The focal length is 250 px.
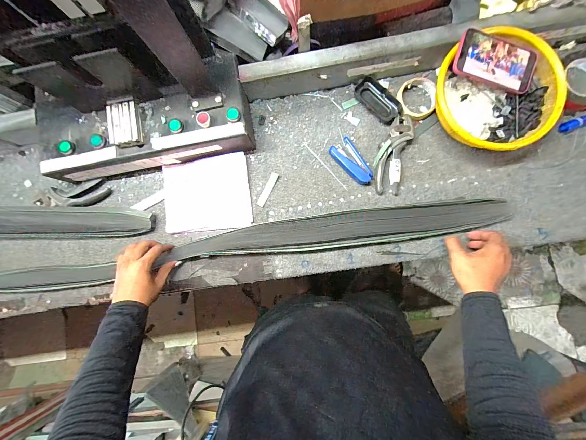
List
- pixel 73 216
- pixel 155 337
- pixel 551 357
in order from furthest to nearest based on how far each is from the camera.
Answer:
pixel 155 337, pixel 551 357, pixel 73 216

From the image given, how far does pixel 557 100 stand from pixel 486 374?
0.515m

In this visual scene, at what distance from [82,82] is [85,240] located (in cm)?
32.8

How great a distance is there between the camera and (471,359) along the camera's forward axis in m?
0.391

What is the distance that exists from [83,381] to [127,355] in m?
0.056

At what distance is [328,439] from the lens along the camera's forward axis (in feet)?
0.908

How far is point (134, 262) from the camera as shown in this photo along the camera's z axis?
482mm

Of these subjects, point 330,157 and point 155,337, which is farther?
point 155,337

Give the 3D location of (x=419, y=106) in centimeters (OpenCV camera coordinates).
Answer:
(28.5, -25.5, 56.6)

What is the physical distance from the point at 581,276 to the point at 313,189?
5.697 feet

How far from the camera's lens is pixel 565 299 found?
134.5 cm

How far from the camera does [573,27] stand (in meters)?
0.495

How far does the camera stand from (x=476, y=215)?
53.0 centimetres

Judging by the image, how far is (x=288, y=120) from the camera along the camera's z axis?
58.8 centimetres

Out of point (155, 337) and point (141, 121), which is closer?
point (141, 121)

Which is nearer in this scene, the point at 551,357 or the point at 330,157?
the point at 330,157

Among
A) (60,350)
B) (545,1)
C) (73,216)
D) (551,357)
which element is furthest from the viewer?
(60,350)

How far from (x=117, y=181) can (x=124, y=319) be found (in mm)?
337

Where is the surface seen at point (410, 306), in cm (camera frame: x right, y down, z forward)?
(67.7, 49.8, 144.9)

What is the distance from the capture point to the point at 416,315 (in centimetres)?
142.9

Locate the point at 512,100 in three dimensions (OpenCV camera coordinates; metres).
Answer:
(0.441, -0.240, 0.504)

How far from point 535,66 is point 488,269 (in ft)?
1.352

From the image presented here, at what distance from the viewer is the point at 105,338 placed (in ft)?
1.338
